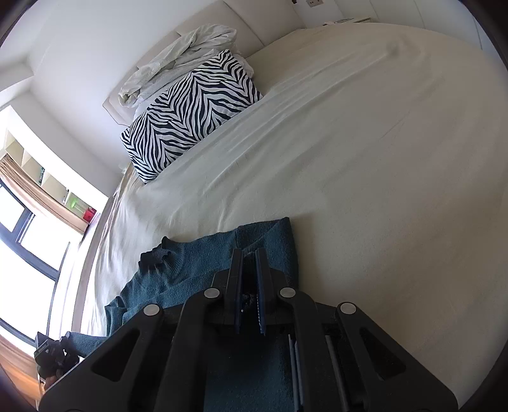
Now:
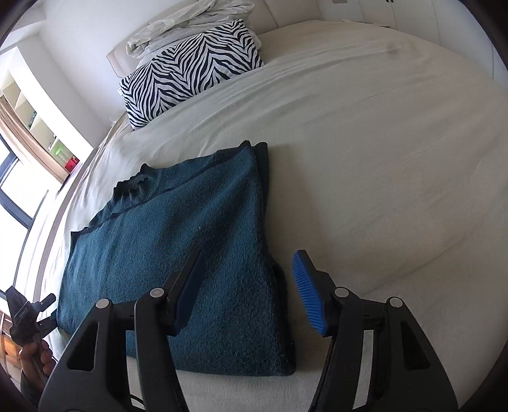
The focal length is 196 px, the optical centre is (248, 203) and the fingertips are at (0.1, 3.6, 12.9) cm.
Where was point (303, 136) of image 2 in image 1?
[325, 200]
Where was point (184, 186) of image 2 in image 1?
[211, 269]
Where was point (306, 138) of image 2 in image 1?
[329, 202]
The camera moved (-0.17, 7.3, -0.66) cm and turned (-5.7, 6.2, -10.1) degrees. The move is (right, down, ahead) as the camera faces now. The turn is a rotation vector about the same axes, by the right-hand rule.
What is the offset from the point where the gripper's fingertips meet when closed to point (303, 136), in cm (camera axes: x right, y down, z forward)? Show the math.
Match in image 1: (325, 200)
Lens distortion: too large to triangulate
Depth: about 22.4 cm
Right of the camera: about 6.7 cm
Down from the camera: about -8.2 cm
Offset = (right, down, depth) - fingertips = (6.7, -8.2, 22.4) - (0.1, 3.6, 12.9) = (6.6, -11.8, 9.5) cm
Between the fingers? no
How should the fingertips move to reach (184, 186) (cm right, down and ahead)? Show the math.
Match in image 1: (211, 269)
Lens distortion: too large to triangulate
Depth: about 25.1 cm
Right of the camera: about -8.6 cm
Down from the camera: about -2.3 cm
Offset = (right, down, depth) - fingertips = (-8.6, -2.3, 25.1) - (0.1, 3.6, 12.9) = (-8.7, -5.9, 12.2) cm
Between the fingers? no
